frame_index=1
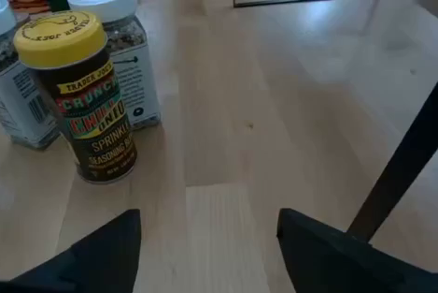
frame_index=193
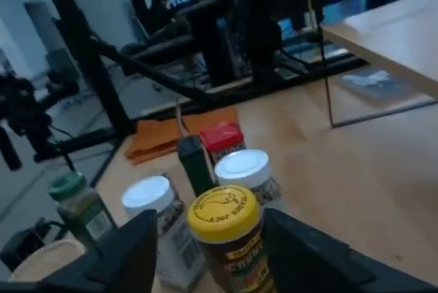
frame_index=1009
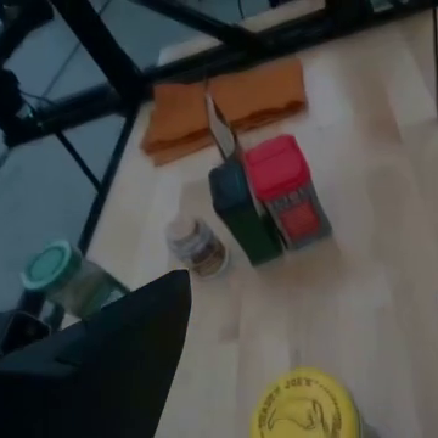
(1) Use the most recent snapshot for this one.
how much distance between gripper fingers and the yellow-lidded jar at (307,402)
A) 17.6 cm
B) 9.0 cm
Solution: B
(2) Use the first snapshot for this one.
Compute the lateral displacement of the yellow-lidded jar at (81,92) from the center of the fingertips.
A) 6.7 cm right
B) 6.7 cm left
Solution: B
